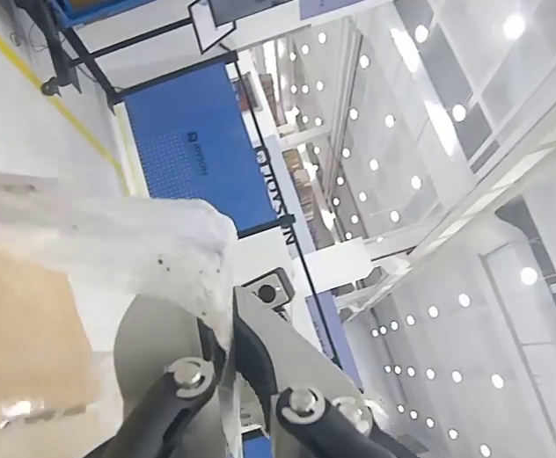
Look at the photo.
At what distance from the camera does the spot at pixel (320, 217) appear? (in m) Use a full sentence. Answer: The depth of the spot at pixel (320, 217) is 6.46 m.
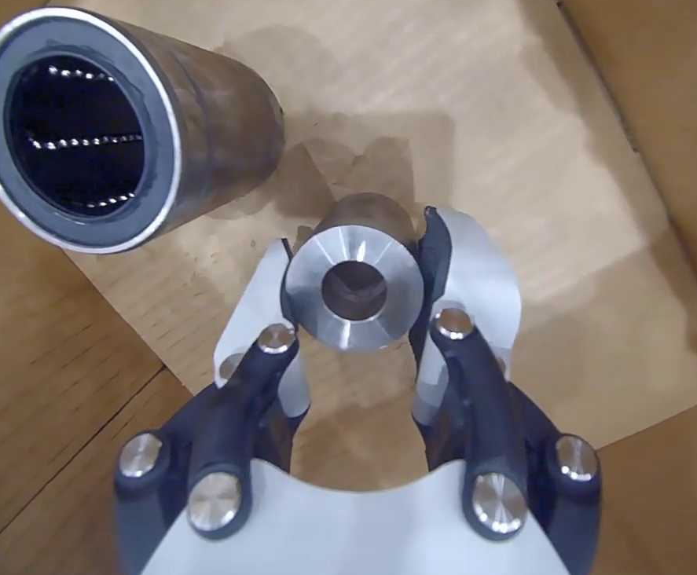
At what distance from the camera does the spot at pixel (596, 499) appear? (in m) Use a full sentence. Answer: The depth of the spot at pixel (596, 499) is 0.07 m.
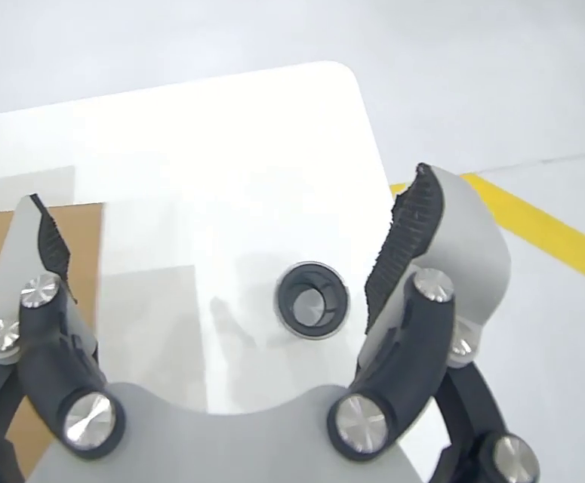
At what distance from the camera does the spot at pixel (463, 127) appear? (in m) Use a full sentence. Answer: The depth of the spot at pixel (463, 127) is 1.07 m.
